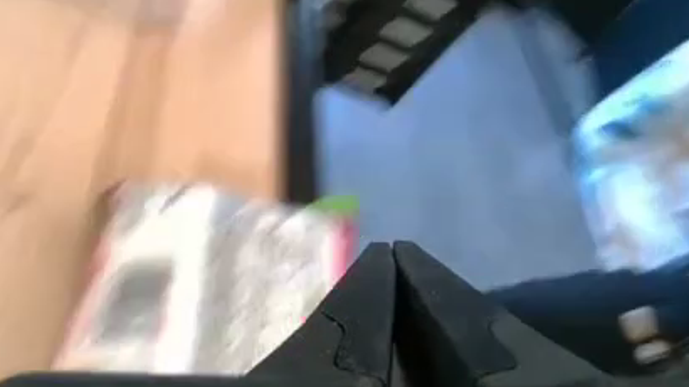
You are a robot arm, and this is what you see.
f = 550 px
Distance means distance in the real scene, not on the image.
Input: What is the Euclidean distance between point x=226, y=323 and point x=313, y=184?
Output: 13.5 centimetres.
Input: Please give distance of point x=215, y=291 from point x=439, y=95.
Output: 196.8 centimetres.
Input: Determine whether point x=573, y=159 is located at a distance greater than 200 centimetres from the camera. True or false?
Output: True.
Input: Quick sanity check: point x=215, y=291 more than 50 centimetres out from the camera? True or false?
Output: False.
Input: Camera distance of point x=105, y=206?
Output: 25.8 centimetres.
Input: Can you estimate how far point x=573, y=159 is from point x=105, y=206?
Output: 242.0 centimetres.
